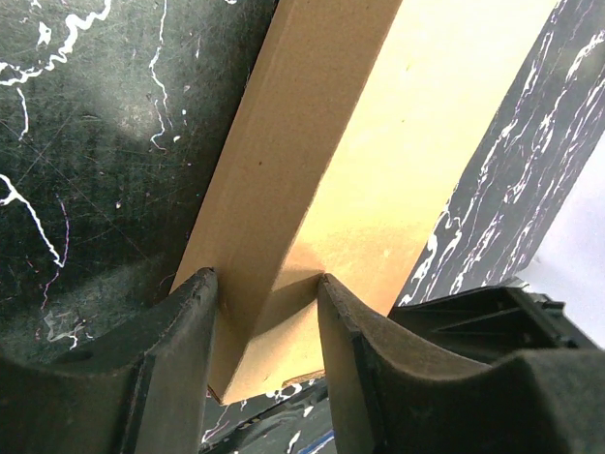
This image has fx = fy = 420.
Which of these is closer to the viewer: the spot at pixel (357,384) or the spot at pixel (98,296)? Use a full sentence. Depth-wise, of the spot at pixel (357,384) and the spot at pixel (98,296), the nearer is the spot at pixel (357,384).
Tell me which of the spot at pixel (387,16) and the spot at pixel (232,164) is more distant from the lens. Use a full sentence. In terms of distance to the camera, between the spot at pixel (387,16) and the spot at pixel (232,164) the larger belongs to the spot at pixel (232,164).
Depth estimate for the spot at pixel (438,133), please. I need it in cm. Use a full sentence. The spot at pixel (438,133) has a depth from the camera of 14.9 centimeters.
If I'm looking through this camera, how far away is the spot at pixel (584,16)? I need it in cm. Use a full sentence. Along the camera's viewing axis, the spot at pixel (584,16) is 34.0 centimeters out.
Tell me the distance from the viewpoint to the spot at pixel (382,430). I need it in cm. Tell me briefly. The spot at pixel (382,430) sits 6.5 centimeters from the camera.
